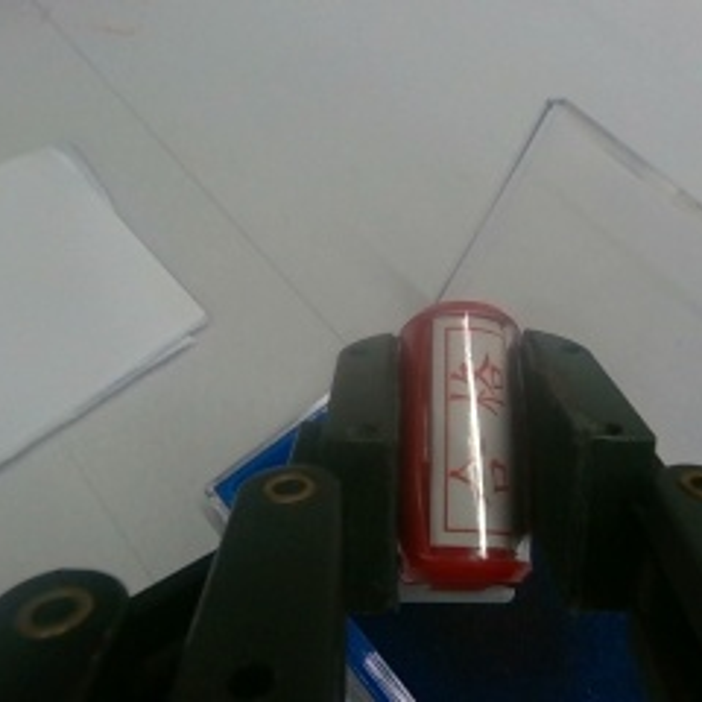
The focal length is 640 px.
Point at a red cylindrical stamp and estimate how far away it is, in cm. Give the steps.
Location: (457, 340)
Opposite edges: (465, 302), (465, 586)
Span in the image = 586 - 302 = 284 px
Actual span ≈ 4.5 cm
Depth = focal length × actual span / span in the image = 640 × 4.5 / 284 = 10.1 cm
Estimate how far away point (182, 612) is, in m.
0.068
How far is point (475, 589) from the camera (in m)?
0.091
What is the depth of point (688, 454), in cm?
21.2
